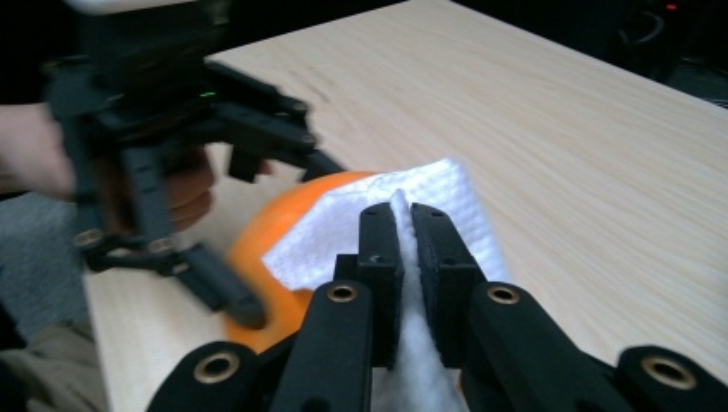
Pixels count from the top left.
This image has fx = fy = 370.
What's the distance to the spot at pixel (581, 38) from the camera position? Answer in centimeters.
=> 140.5
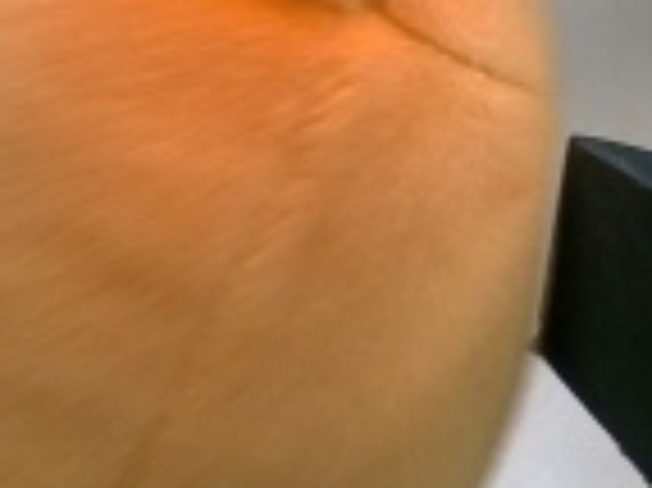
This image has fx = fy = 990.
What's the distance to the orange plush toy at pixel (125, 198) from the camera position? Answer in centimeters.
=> 6.8
